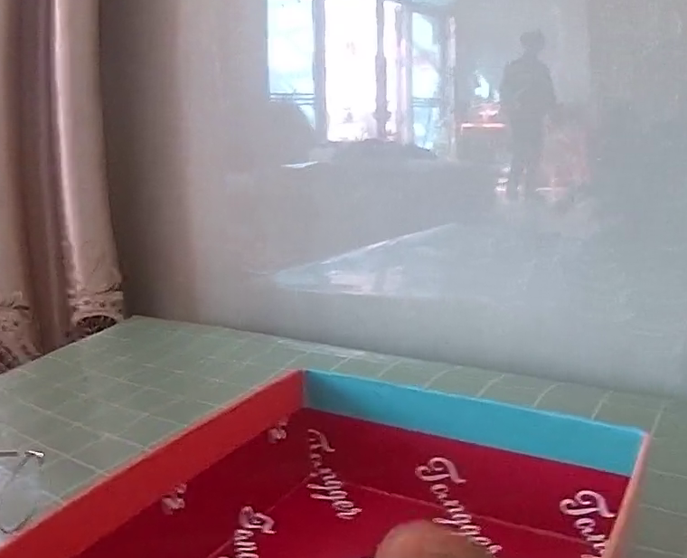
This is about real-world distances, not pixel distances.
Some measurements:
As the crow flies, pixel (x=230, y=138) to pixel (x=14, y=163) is 9.1 inches.
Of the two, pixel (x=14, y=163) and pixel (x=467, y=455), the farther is pixel (x=14, y=163).
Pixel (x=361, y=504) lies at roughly 11.6 inches from the camera.
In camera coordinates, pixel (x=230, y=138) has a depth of 24.2 inches.
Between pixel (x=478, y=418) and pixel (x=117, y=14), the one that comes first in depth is pixel (x=478, y=418).
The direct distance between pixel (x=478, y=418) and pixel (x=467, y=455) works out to 0.7 inches.
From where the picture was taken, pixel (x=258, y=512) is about 11.4 inches away.
